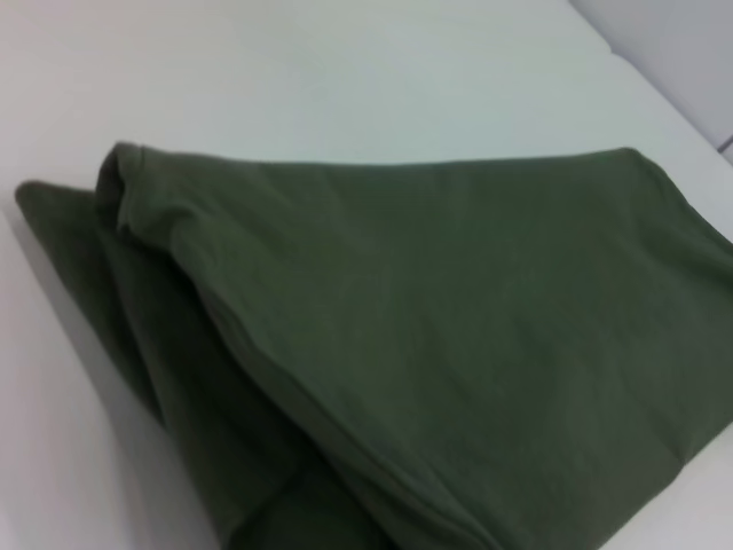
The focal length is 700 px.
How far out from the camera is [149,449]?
0.759 ft

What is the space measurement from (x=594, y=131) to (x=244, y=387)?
20.65 inches

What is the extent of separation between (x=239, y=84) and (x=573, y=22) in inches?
25.02

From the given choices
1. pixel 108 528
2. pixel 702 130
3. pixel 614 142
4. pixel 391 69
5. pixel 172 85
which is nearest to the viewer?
pixel 108 528

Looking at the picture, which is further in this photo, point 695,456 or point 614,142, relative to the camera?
point 614,142

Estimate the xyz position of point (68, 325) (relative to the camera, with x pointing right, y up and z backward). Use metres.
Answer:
(-0.101, -0.016, -0.245)

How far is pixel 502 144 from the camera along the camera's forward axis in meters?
0.54

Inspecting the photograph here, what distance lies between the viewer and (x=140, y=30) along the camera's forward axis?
0.38 meters

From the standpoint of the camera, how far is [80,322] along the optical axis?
0.25 m

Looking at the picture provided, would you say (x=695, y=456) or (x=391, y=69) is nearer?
(x=695, y=456)

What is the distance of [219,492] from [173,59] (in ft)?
0.82

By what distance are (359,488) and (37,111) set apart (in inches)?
8.23

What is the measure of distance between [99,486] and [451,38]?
0.53 meters

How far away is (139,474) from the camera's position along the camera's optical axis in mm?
224

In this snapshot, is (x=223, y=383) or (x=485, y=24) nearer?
(x=223, y=383)

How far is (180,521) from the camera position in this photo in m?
0.22

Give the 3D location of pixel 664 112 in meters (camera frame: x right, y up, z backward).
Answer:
(0.364, 0.198, -0.838)

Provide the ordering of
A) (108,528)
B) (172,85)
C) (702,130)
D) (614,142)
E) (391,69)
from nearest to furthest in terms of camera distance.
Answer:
(108,528) < (172,85) < (391,69) < (614,142) < (702,130)

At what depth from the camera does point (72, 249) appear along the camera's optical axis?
0.26m

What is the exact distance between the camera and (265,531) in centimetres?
22.9

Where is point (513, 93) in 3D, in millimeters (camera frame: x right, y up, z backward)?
(137, 165, -622)

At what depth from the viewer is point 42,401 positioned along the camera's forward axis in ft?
0.73
